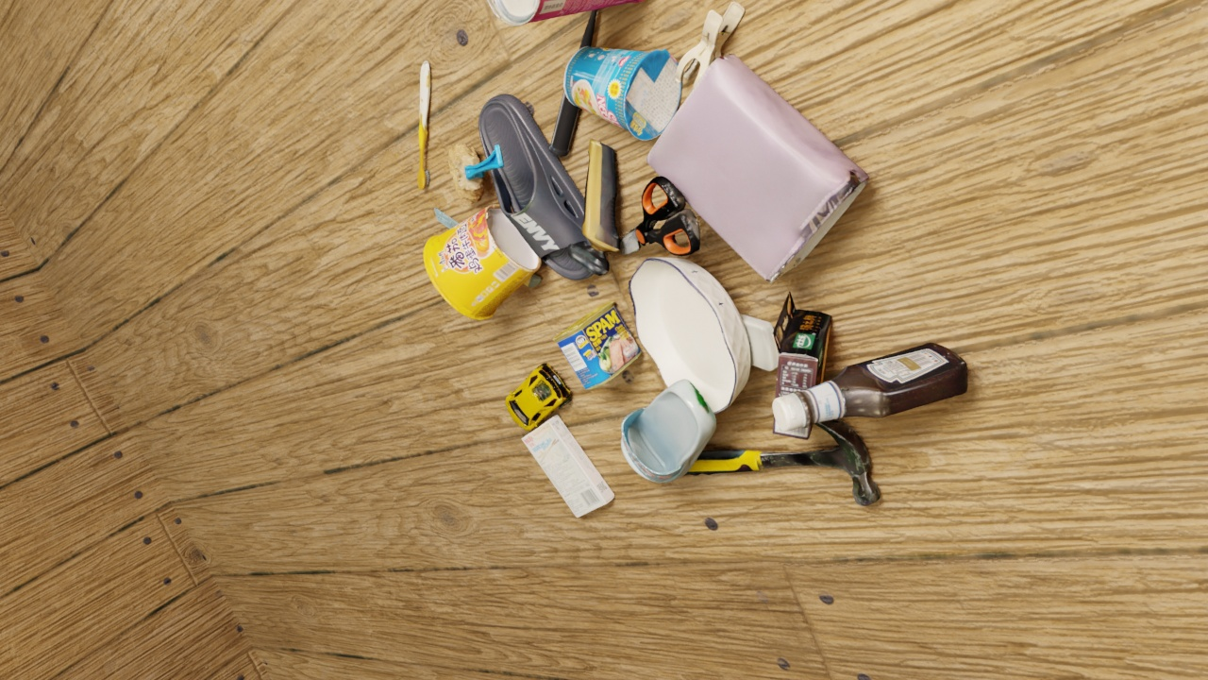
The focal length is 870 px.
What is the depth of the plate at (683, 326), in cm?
104.6
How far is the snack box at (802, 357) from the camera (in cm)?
96.6
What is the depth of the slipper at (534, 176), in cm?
113.9
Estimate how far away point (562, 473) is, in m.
1.344
